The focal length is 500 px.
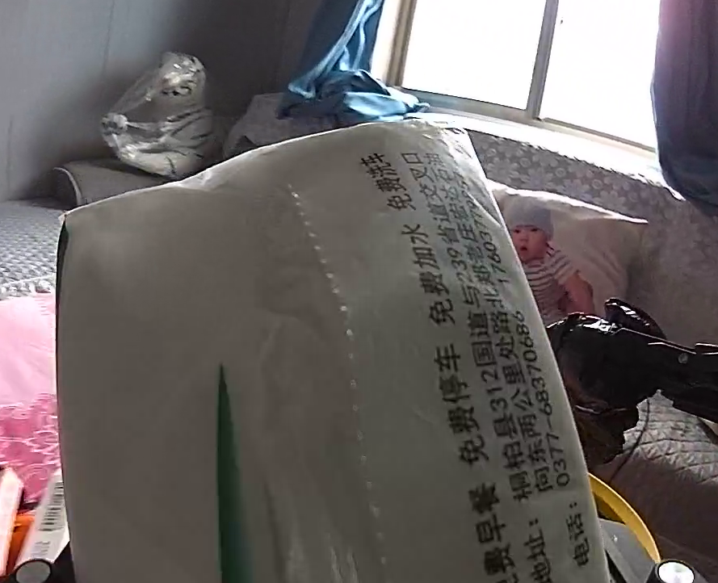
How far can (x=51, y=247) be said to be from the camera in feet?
3.80

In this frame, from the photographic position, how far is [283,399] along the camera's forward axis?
0.07 m

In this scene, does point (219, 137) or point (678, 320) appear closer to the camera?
point (678, 320)

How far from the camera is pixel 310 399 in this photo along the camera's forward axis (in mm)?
67

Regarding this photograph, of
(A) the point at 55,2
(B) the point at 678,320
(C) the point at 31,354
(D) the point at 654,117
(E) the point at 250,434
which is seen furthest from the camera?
(A) the point at 55,2

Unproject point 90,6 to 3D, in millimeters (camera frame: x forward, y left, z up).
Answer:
(1548, 1067, 1181)

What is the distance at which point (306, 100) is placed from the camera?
1.82 meters

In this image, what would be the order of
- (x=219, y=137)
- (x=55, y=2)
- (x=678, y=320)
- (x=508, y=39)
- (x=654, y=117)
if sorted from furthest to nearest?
(x=219, y=137), (x=508, y=39), (x=55, y=2), (x=654, y=117), (x=678, y=320)

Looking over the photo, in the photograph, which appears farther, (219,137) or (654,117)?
(219,137)

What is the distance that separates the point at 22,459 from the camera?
315 mm

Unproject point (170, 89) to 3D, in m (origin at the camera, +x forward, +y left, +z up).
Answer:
(1.699, 0.717, 0.788)

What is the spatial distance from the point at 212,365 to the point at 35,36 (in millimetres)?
2077

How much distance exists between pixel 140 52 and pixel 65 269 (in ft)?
7.26

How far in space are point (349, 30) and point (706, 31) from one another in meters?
1.34

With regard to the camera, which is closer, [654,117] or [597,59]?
[654,117]

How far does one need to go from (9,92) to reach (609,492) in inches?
83.10

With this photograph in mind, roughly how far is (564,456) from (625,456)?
2.718 ft

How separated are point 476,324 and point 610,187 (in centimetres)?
148.6

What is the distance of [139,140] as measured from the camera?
1728mm

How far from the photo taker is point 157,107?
1717 mm

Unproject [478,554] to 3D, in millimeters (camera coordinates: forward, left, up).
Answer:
(63, -17, -38)

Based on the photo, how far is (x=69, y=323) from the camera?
71 millimetres

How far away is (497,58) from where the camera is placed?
192.5 cm
